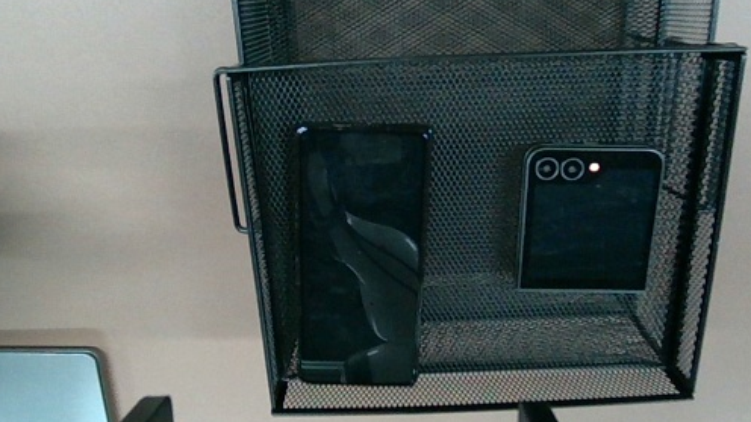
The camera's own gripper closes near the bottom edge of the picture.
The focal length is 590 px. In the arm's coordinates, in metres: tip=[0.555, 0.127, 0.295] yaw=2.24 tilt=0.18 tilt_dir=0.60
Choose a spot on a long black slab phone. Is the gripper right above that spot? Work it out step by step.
Long black slab phone: pixel (361, 254)
Where the gripper would land: (370, 225)
Offset right in the picture: about -0.005 m
Offset up in the picture: about -0.018 m
Picture right, in the arm's axes = (cos(yaw), sin(yaw)) = (cos(2.24), sin(2.24)) = (-0.620, 0.784)
Picture up, in the arm's axes = (-sin(yaw), cos(yaw)) = (-0.784, -0.620)
Move = offset right * picture right + offset up * picture up = -0.005 * (-0.620, 0.784) + (-0.018) * (-0.784, -0.620) = (0.017, 0.007) m
Goal = tip + move = (0.555, 0.127) + (0.017, 0.007) = (0.572, 0.134) m
Length of the move = sqrt(0.017^2 + 0.007^2) = 0.018 m
Lined up (within 0.02 m)? 0.018 < 0.02, so yes
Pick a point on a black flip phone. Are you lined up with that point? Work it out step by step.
Black flip phone: pixel (589, 220)
Where the gripper would land: (370, 225)
Offset right in the picture: about 0.116 m
Offset up in the picture: about 0.004 m
Picture right, in the arm's axes = (cos(yaw), sin(yaw)) = (cos(2.24), sin(2.24)) = (-0.620, 0.784)
Picture up, in the arm's axes = (-sin(yaw), cos(yaw)) = (-0.784, -0.620)
Move = offset right * picture right + offset up * picture up = 0.116 * (-0.620, 0.784) + 0.004 * (-0.784, -0.620) = (-0.075, 0.088) m
Goal = tip + move = (0.555, 0.127) + (-0.075, 0.088) = (0.480, 0.215) m
Length of the move = sqrt((-0.075)^2 + 0.088^2) = 0.116 m
Lined up (within 0.02 m)? 0.116 >= 0.02, so no
